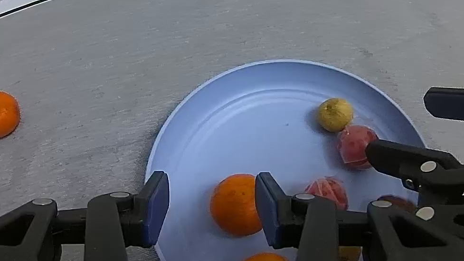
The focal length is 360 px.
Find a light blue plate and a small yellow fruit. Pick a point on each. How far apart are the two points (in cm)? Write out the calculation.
Light blue plate: at (262, 105), depth ≈ 26.7 cm
Small yellow fruit: at (335, 114), depth ≈ 24.6 cm
Gap in the image plane ≈ 5.1 cm
Depth gap = 26.7 − 24.6 = 2.1 cm
Distance = √(gap in the image plane² + depth gap²) = √(5.1² + 2.1²) = 5.5 cm
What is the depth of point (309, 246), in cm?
7.5
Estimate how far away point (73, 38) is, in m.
0.314
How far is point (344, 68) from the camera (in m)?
0.296
